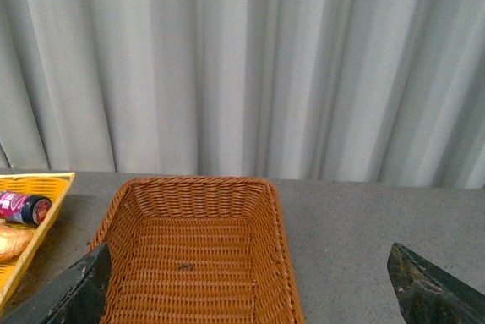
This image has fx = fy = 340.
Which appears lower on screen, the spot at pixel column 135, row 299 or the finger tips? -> the spot at pixel column 135, row 299
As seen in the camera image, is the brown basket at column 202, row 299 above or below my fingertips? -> below
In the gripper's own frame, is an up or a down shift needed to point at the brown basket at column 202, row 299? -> down
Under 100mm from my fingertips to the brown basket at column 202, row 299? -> no
